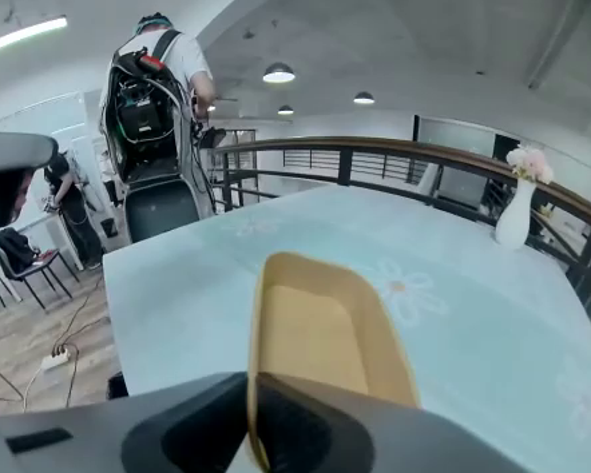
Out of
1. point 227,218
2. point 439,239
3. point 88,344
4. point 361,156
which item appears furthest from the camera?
point 361,156

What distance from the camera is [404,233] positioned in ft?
1.642

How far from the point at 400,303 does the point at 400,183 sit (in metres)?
6.566

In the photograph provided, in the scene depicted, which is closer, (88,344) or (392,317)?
(392,317)

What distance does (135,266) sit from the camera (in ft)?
1.057

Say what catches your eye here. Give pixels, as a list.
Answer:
- white vase [514, 206]
- container [325, 336]

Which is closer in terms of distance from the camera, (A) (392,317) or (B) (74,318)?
(A) (392,317)

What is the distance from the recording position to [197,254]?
368mm

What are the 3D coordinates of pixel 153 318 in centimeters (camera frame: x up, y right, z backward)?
(-10.3, -18.4, -20.6)

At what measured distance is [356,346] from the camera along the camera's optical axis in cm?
15.9

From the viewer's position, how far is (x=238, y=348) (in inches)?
7.24

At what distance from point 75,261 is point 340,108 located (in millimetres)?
6994

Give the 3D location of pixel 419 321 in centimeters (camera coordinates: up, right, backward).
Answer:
(-10.1, 16.3, -23.3)

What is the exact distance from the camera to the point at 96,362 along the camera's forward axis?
0.659m

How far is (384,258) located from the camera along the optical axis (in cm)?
37.7

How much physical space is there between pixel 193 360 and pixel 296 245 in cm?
29.2

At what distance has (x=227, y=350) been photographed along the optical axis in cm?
17.9

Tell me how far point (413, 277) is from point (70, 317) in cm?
208.6
